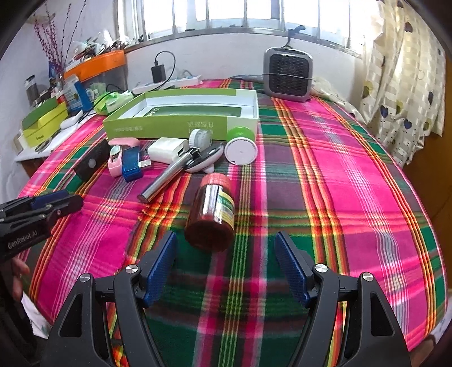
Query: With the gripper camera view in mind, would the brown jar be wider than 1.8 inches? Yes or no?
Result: no
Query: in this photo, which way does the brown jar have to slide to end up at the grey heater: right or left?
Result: right
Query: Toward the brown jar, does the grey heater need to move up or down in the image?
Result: down
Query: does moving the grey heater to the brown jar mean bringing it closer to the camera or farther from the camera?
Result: closer
